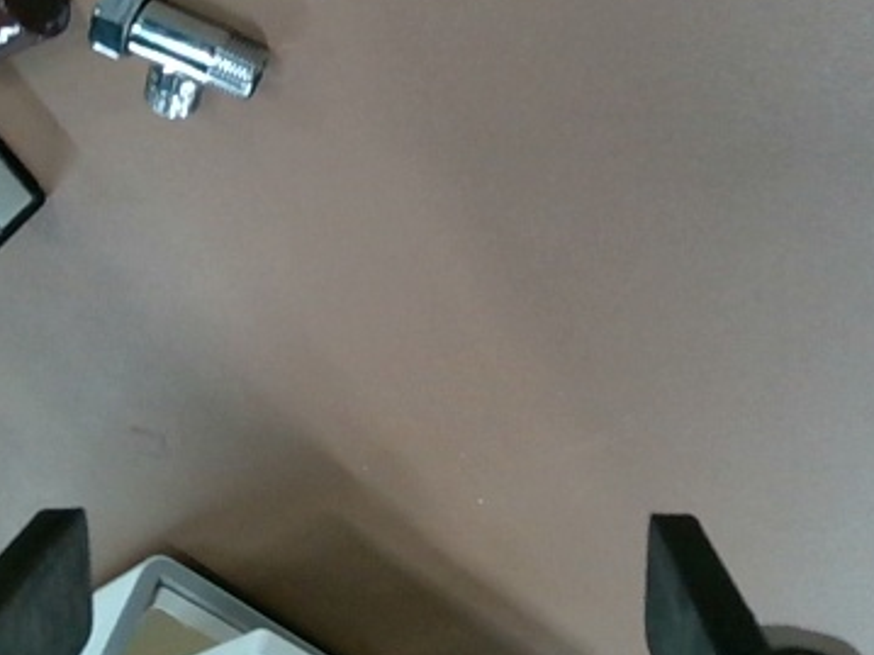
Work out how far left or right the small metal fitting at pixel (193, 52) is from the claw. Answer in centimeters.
Left 6.9 centimetres

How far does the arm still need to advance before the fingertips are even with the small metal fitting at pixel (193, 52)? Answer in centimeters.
16.4 centimetres

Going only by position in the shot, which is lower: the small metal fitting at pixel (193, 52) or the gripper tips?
The gripper tips

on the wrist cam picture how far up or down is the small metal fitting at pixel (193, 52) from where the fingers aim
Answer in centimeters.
Up 10.1 centimetres

